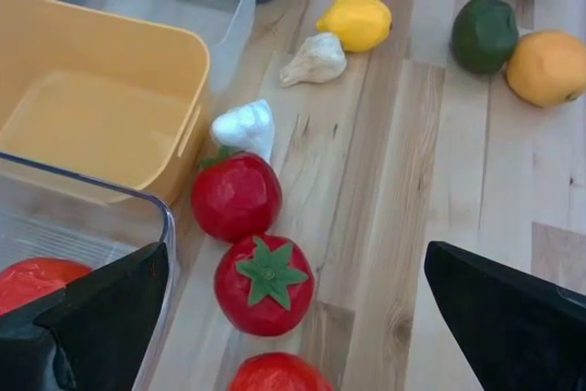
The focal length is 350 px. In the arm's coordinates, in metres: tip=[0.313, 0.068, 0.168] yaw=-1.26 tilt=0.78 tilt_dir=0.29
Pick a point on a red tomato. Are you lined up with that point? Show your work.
Red tomato: pixel (263, 278)
Where the gripper would land, going straight down: (279, 309)
Error right in the picture: about -0.009 m
Error up in the picture: about 0.018 m
Picture right, in the arm's axes = (cos(yaw), sin(yaw)) = (cos(-1.26), sin(-1.26)) = (0.306, -0.952)
Picture up, in the arm's axes = (-sin(yaw), cos(yaw)) = (0.952, 0.306)
Move = error right * picture right + error up * picture up = -0.009 * (0.306, -0.952) + 0.018 * (0.952, 0.306) = (0.014, 0.014) m
Goal = tip + move = (0.313, 0.068) + (0.014, 0.014) = (0.327, 0.082) m
Distance to move = sqrt(0.014^2 + 0.014^2) = 0.01980 m
Lined up (within 0.02 m)? 0.01980 < 0.02, so yes
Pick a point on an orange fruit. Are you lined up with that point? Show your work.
Orange fruit: pixel (551, 65)
Where the gripper would land, going straight down: (279, 309)
Error right in the picture: about 0.244 m
Error up in the picture: about 0.206 m
Picture right, in the arm's axes = (cos(yaw), sin(yaw)) = (cos(-1.26), sin(-1.26)) = (0.306, -0.952)
Picture up, in the arm's axes = (-sin(yaw), cos(yaw)) = (0.952, 0.306)
Move = error right * picture right + error up * picture up = 0.244 * (0.306, -0.952) + 0.206 * (0.952, 0.306) = (0.271, -0.169) m
Goal = tip + move = (0.313, 0.068) + (0.271, -0.169) = (0.584, -0.101) m
Distance to move = sqrt(0.271^2 + (-0.169)^2) = 0.319 m
Lined up (within 0.02 m)? 0.319 >= 0.02, so no
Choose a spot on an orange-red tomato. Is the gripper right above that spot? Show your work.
Orange-red tomato: pixel (277, 370)
Where the gripper would land, going straight down: (279, 309)
Error right in the picture: about 0.000 m
Error up in the picture: about -0.034 m
Picture right, in the arm's axes = (cos(yaw), sin(yaw)) = (cos(-1.26), sin(-1.26)) = (0.306, -0.952)
Picture up, in the arm's axes = (-sin(yaw), cos(yaw)) = (0.952, 0.306)
Move = error right * picture right + error up * picture up = 0.000 * (0.306, -0.952) + (-0.034) * (0.952, 0.306) = (-0.032, -0.010) m
Goal = tip + move = (0.313, 0.068) + (-0.032, -0.010) = (0.281, 0.058) m
Distance to move = sqrt((-0.032)^2 + (-0.010)^2) = 0.034 m
Lined up (within 0.02 m)? 0.034 >= 0.02, so no
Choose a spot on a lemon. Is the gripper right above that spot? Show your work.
Lemon: pixel (356, 20)
Where the gripper would land, going straight down: (279, 309)
Error right in the picture: about 0.078 m
Error up in the picture: about 0.263 m
Picture right, in the arm's axes = (cos(yaw), sin(yaw)) = (cos(-1.26), sin(-1.26)) = (0.306, -0.952)
Picture up, in the arm's axes = (-sin(yaw), cos(yaw)) = (0.952, 0.306)
Move = error right * picture right + error up * picture up = 0.078 * (0.306, -0.952) + 0.263 * (0.952, 0.306) = (0.274, 0.006) m
Goal = tip + move = (0.313, 0.068) + (0.274, 0.006) = (0.587, 0.074) m
Distance to move = sqrt(0.274^2 + 0.006^2) = 0.274 m
Lined up (within 0.02 m)? 0.274 >= 0.02, so no
